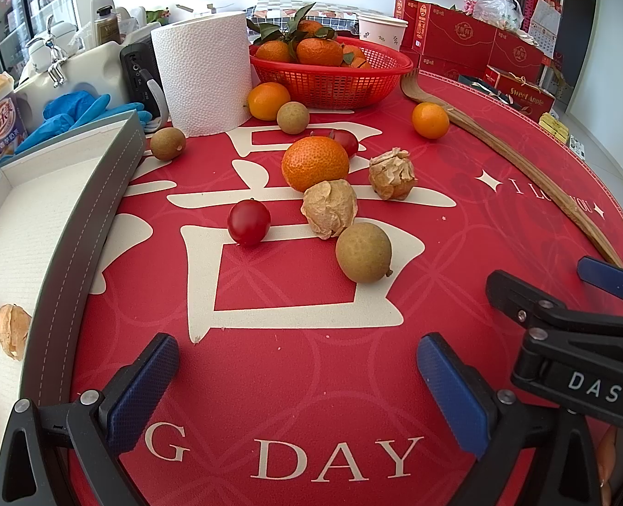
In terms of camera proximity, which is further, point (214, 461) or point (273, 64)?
point (273, 64)

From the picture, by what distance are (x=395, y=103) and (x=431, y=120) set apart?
0.084 meters

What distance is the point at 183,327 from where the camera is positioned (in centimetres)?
11.4

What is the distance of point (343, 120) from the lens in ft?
0.749

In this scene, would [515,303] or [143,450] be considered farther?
[515,303]

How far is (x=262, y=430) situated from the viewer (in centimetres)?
9.1

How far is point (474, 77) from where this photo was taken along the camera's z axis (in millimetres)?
1072

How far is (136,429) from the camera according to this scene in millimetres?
63

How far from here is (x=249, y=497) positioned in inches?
2.91

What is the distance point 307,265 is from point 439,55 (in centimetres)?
144.2

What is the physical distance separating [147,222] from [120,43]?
0.720 ft

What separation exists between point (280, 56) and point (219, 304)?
0.223 m

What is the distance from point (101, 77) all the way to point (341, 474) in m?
0.348

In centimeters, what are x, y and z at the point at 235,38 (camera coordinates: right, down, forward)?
(-5.4, -16.1, 16.1)

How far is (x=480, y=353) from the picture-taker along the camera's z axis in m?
0.111

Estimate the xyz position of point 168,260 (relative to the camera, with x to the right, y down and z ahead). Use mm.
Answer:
(-75, 4, 135)

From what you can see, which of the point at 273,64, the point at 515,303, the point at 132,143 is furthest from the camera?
the point at 273,64

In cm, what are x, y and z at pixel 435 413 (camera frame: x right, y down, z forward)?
(5.2, 6.6, 9.6)

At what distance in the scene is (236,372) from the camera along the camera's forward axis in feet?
0.343

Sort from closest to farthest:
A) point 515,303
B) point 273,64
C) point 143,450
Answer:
point 143,450
point 515,303
point 273,64

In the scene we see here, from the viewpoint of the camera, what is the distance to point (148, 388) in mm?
75

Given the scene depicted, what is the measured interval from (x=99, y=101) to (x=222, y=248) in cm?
20.9

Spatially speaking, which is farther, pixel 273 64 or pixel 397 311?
pixel 273 64
